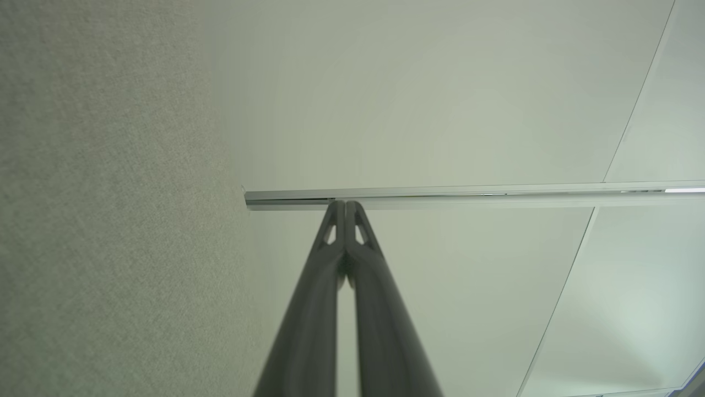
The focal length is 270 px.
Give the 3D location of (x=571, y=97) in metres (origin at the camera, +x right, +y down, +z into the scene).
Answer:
(0.463, -0.192, 0.555)

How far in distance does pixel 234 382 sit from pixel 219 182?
0.832ft

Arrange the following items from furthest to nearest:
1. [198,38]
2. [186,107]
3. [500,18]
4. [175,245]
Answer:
1. [500,18]
2. [198,38]
3. [186,107]
4. [175,245]

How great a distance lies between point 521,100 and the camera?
0.56 metres

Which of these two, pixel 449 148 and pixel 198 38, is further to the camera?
pixel 449 148

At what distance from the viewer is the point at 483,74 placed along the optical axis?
21.29 inches

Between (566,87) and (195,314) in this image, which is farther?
(566,87)

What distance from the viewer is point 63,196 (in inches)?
5.63

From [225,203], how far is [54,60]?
0.22m

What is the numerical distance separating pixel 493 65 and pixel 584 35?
181 millimetres

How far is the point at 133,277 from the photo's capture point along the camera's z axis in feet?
0.62

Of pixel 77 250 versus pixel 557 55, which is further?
pixel 557 55

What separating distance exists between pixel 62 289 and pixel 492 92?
66.3 centimetres

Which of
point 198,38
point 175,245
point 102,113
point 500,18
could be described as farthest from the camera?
point 500,18

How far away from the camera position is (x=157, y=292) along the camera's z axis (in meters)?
0.21

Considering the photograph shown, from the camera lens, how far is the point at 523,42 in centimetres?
51.5

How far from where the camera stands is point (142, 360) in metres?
0.19

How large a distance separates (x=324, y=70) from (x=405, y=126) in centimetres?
20.7

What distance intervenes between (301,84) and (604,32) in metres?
0.61

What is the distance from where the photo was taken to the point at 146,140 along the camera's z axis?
20.8cm

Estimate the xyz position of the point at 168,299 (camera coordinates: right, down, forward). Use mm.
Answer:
(-154, 93, 222)

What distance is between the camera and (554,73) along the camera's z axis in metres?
0.54

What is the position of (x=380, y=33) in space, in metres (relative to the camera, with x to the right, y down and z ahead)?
(0.056, -0.300, 0.518)
